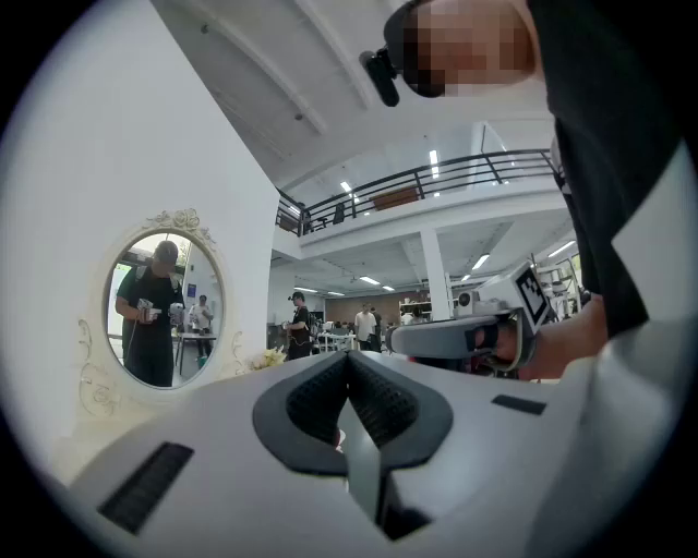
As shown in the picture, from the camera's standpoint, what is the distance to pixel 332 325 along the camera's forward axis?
506.6cm

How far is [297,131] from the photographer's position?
10.676ft

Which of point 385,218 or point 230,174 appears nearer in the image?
point 230,174

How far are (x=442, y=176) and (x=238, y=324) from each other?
355.3 centimetres

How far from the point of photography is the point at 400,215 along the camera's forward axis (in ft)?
7.363

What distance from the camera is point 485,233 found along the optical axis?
2542mm

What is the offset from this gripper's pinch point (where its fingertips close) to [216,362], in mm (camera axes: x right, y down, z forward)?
(-525, 282, 391)

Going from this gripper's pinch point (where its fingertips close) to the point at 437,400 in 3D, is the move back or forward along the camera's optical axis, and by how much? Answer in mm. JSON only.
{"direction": "back", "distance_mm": 56}

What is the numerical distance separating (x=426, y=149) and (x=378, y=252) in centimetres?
320.8

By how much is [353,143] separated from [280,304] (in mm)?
4123

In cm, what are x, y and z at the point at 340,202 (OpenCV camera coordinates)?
(-15.7, -160.8, 332.2)

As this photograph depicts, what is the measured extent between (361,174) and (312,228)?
2270 millimetres

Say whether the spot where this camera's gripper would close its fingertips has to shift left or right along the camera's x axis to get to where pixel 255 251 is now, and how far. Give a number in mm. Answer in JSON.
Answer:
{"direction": "left", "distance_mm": 497}

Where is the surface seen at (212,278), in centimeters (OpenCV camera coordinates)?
(-56.8, 0.5, 57.3)

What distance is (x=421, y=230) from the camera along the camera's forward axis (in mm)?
2118

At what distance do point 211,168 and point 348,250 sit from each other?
7.651 ft

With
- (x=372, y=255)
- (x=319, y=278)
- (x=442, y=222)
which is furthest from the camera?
(x=319, y=278)

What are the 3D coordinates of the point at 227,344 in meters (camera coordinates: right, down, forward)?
(-0.495, 0.278, 0.558)

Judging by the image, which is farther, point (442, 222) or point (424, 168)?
point (424, 168)

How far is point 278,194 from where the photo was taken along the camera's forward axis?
100.8 cm

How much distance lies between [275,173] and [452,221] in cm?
468.2

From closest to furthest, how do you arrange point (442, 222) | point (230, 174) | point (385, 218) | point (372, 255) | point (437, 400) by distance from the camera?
1. point (437, 400)
2. point (230, 174)
3. point (442, 222)
4. point (385, 218)
5. point (372, 255)

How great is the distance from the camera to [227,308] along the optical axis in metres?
0.590

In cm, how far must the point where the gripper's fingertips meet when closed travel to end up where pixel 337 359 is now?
2.0

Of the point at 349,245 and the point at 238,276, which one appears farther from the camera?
the point at 349,245

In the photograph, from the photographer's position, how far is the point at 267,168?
13.301 ft

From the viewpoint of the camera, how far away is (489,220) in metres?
1.747
